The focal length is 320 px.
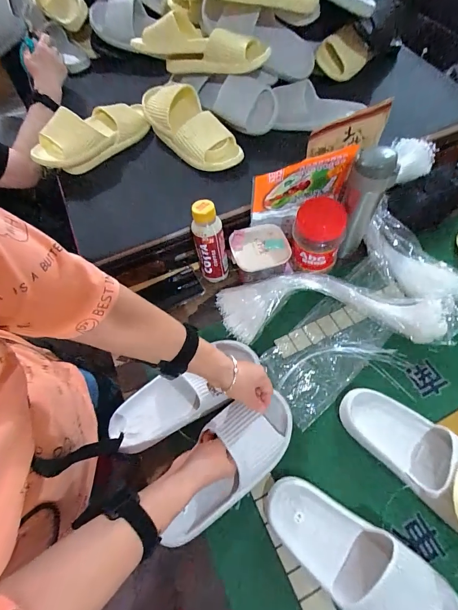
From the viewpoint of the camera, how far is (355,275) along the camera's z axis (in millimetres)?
612

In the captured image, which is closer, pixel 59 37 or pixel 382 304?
pixel 382 304

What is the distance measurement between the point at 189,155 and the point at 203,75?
7.87 inches

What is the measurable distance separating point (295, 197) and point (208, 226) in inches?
6.77

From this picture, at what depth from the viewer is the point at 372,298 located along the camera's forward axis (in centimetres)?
59.6

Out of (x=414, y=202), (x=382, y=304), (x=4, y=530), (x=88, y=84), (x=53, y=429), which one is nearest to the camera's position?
(x=4, y=530)

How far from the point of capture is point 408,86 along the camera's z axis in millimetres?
863

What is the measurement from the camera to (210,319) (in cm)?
64.1

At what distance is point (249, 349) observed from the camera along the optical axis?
0.573 metres

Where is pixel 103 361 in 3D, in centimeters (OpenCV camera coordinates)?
(-22.8, 10.2, 58.4)

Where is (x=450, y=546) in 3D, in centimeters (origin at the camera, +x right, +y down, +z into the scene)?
(30.1, 32.7, 43.7)

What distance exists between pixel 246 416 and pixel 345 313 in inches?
11.23

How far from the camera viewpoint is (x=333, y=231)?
0.562 m

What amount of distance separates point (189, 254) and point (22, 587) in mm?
542

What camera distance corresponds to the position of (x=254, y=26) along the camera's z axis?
716 mm

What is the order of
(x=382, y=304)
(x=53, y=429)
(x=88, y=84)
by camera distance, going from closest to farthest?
(x=53, y=429) < (x=382, y=304) < (x=88, y=84)

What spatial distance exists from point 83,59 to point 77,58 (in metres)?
0.019

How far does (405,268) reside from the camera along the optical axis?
0.620 meters

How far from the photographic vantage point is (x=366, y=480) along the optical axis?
1.587 ft

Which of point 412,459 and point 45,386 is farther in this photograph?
point 412,459

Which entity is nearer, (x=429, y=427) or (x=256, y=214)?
(x=429, y=427)

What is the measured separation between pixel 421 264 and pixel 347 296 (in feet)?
0.529

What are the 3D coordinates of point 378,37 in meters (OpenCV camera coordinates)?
(0.353, -0.630, 0.758)
